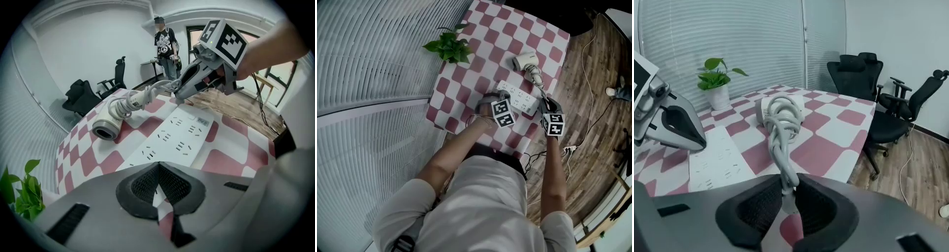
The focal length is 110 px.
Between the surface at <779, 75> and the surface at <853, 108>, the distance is 60.8 cm.
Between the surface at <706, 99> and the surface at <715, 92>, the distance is 19.3 cm.
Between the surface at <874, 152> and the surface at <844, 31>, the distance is 177.7 cm.
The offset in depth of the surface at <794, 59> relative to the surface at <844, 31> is -41.3 cm.
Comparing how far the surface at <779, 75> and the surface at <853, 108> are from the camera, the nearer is the surface at <853, 108>.
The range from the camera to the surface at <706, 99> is 47.7 cm.
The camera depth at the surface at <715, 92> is 36.3 cm.
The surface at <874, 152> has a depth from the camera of 104.1 cm.
